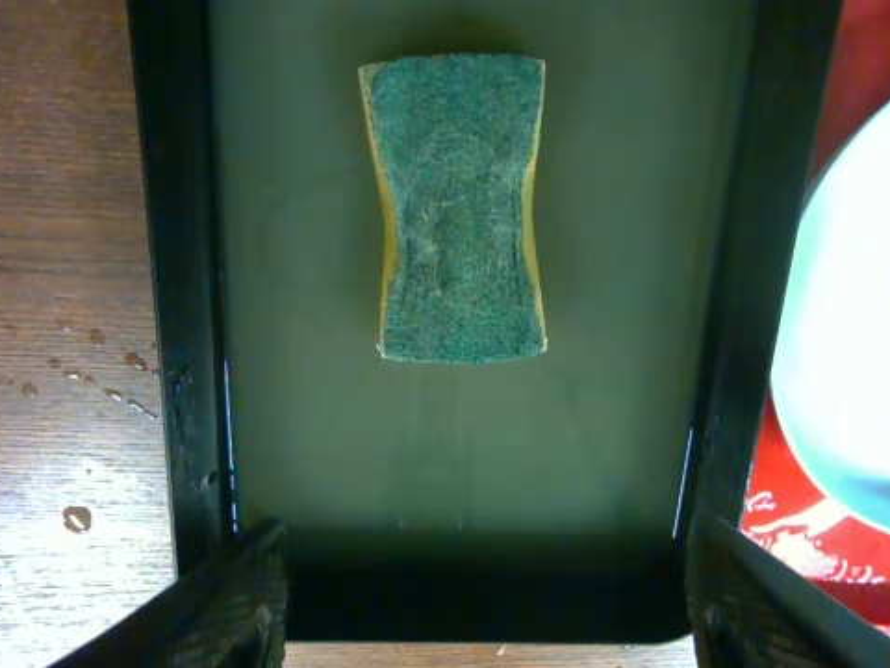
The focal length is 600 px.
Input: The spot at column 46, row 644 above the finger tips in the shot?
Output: no
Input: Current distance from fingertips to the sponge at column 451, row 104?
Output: 12.9 cm
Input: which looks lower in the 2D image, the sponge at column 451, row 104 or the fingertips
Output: the fingertips
